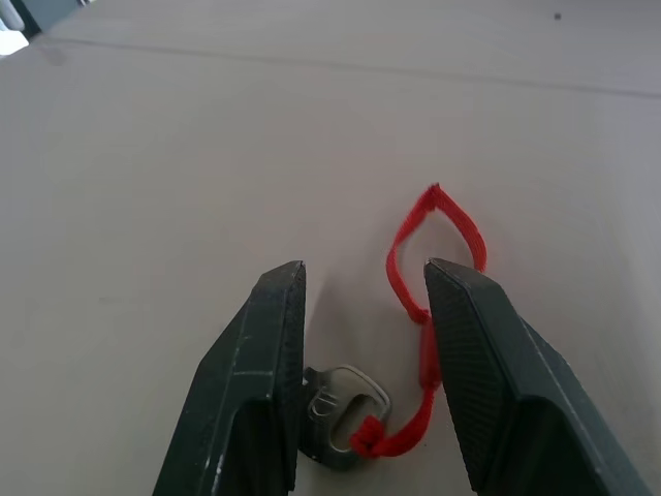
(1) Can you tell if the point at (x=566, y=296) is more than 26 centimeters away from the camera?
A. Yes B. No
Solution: B. No
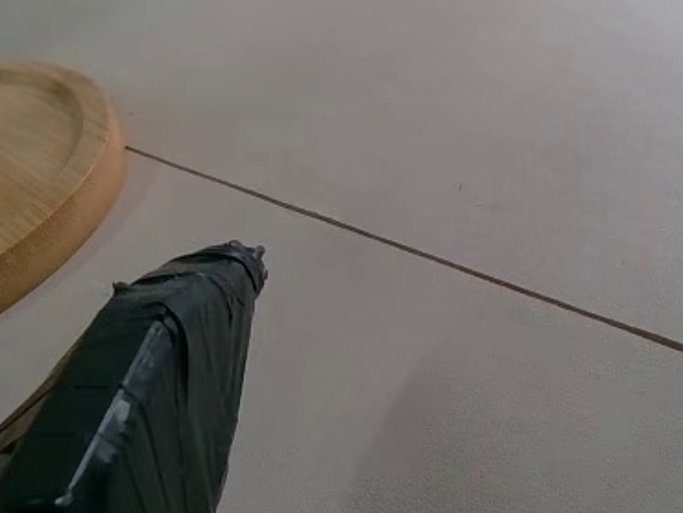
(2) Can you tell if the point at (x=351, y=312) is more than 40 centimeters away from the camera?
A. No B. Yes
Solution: A. No
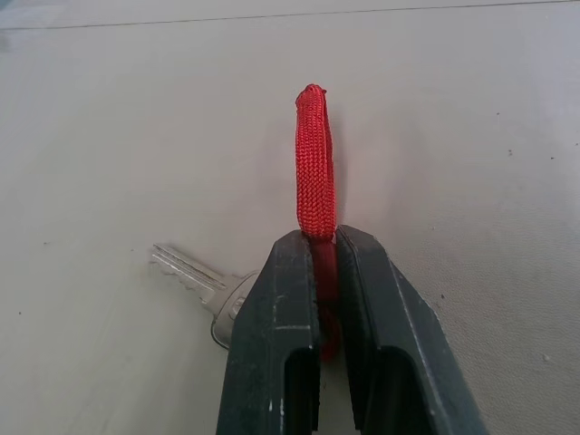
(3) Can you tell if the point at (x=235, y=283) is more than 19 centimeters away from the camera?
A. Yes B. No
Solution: B. No
